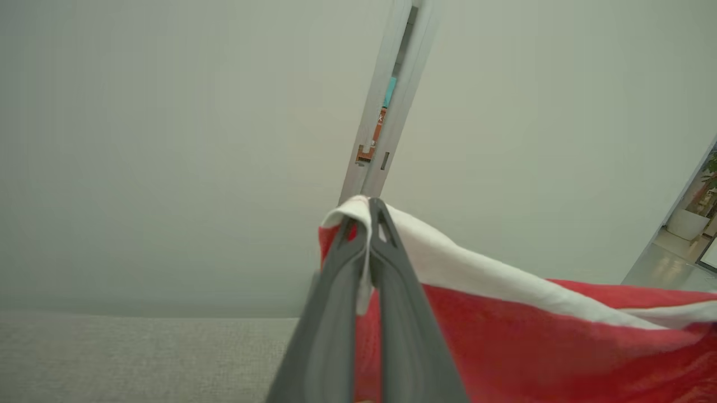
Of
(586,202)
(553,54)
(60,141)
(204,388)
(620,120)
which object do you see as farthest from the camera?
(586,202)

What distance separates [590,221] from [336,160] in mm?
743

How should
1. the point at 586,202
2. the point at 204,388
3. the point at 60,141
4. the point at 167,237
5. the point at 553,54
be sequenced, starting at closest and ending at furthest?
the point at 204,388 < the point at 60,141 < the point at 167,237 < the point at 553,54 < the point at 586,202

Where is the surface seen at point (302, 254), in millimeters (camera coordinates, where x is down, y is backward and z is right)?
(122, -538, -109)

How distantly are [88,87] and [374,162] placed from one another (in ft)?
1.40

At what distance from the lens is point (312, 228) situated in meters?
0.52

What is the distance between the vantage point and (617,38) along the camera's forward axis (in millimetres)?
542

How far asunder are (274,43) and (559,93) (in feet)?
1.84

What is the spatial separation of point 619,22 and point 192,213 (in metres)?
0.90

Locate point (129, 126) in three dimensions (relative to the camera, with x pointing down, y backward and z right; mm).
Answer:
(-94, -379, -325)

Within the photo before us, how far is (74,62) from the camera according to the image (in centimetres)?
33.4

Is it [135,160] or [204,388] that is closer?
[204,388]

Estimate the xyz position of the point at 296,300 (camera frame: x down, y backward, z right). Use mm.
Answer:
(228, -577, -132)

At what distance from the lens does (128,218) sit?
0.42m

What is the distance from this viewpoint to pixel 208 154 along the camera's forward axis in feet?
1.38

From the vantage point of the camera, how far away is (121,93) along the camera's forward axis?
14.23 inches

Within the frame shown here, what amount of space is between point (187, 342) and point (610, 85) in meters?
0.87

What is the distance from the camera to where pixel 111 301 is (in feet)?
1.54

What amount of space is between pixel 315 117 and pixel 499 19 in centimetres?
35.9

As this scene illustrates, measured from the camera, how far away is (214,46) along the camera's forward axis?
37.0 cm

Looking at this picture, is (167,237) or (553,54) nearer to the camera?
(167,237)

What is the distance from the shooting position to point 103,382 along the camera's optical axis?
19.6 centimetres

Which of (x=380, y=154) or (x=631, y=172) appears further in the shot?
(x=631, y=172)
